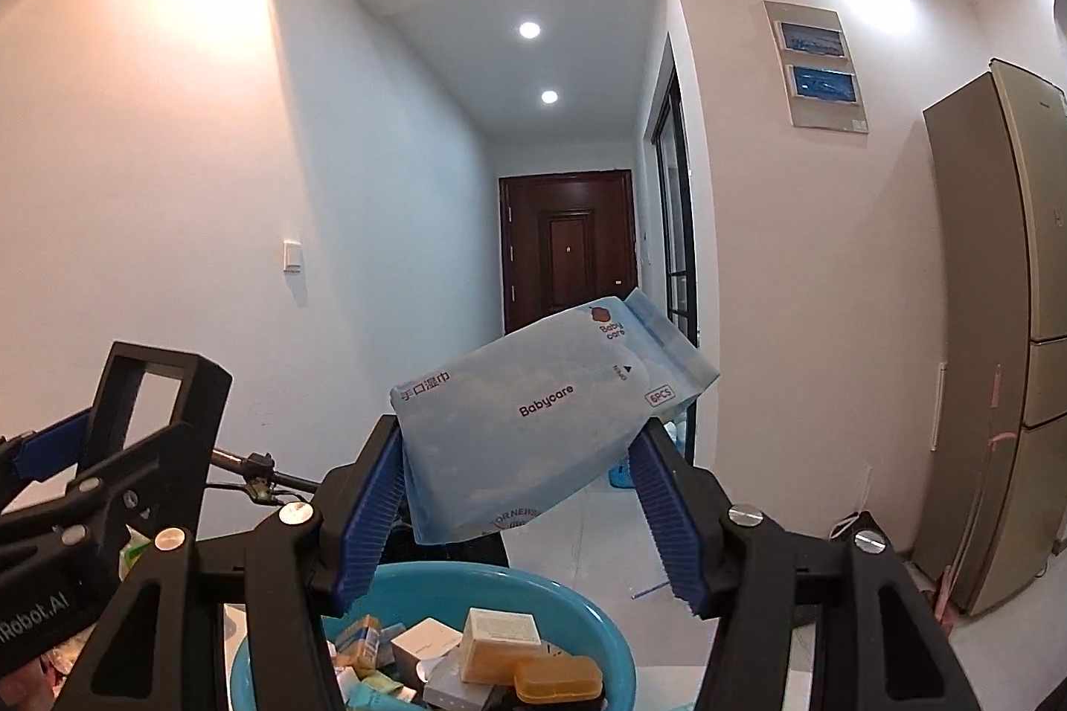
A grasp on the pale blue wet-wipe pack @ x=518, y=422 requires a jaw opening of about 0.044m.
